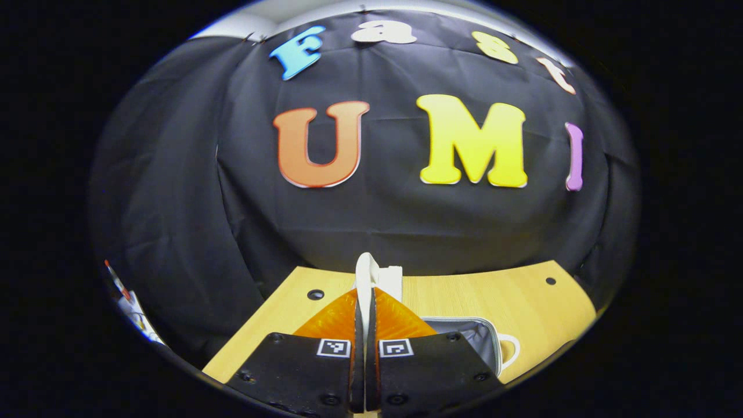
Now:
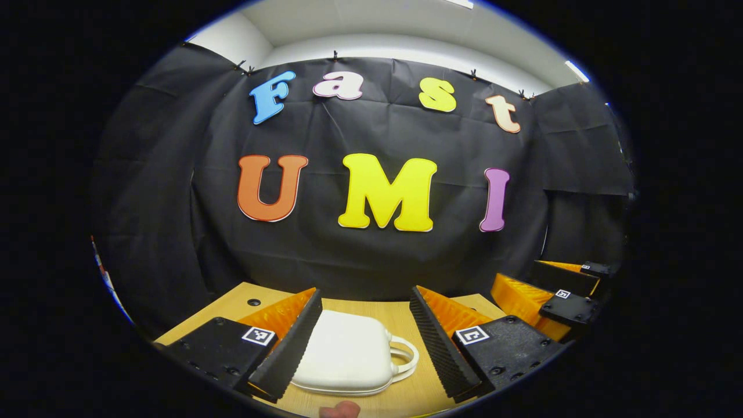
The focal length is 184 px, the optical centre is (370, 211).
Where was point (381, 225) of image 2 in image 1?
[473, 180]
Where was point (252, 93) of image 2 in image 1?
[273, 53]
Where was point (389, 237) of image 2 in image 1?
[482, 195]
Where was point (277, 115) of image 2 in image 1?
[314, 64]
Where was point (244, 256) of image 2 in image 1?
[296, 236]
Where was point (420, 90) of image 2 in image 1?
[476, 41]
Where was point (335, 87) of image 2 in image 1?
[379, 33]
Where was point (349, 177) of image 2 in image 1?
[429, 121]
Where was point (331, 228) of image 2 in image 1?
[411, 186]
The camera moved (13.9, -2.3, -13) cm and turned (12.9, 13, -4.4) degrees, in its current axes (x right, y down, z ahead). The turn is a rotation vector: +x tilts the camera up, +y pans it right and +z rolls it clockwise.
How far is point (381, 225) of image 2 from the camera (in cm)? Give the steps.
In image 1: (473, 180)
Lens distortion: too large to triangulate
Depth by eye ≈ 61.8 cm
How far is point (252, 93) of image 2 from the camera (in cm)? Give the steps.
In image 1: (273, 53)
Lens distortion: too large to triangulate
Depth by eye ≈ 58.6 cm
